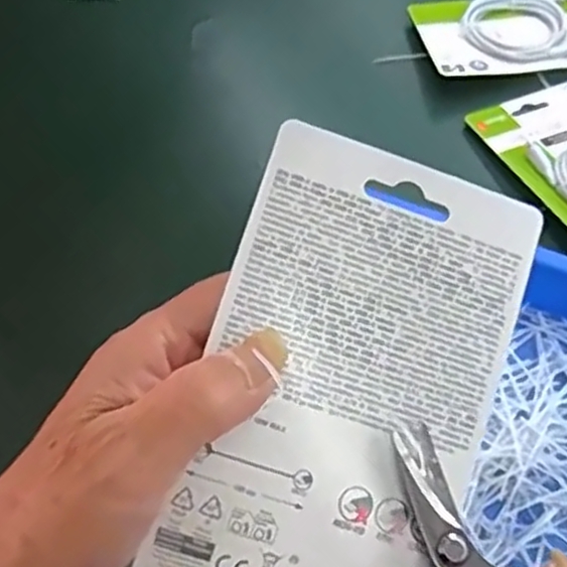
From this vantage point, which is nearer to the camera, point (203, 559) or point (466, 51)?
point (203, 559)

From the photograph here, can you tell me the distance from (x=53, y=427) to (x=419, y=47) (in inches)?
17.88

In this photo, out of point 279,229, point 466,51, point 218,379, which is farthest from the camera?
point 466,51

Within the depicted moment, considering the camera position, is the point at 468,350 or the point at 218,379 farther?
the point at 468,350

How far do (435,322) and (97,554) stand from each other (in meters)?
0.13

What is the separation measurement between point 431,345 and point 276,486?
7.1 centimetres

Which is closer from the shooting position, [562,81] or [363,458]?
[363,458]

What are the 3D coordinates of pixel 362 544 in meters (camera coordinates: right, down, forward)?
(0.026, 0.087, 0.253)

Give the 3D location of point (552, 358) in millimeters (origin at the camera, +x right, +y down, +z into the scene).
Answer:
(157, 43, 443)

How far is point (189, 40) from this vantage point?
610 millimetres

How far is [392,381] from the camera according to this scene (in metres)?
0.26

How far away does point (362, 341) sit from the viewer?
0.26 metres

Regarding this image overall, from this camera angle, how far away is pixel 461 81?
565 millimetres

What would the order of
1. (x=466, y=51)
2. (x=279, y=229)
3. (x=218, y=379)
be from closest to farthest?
(x=218, y=379) → (x=279, y=229) → (x=466, y=51)

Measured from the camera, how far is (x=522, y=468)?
0.40 metres

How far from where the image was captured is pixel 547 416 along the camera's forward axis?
1.381 feet

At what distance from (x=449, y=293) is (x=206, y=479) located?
4.08 inches

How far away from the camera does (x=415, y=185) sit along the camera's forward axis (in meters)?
0.26

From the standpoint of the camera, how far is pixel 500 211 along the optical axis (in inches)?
10.49

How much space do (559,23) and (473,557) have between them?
1.497ft

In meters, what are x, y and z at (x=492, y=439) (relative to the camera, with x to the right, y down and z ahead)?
(0.114, 0.085, 0.413)

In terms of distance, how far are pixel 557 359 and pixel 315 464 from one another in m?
0.24

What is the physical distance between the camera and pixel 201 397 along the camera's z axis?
23.0 centimetres
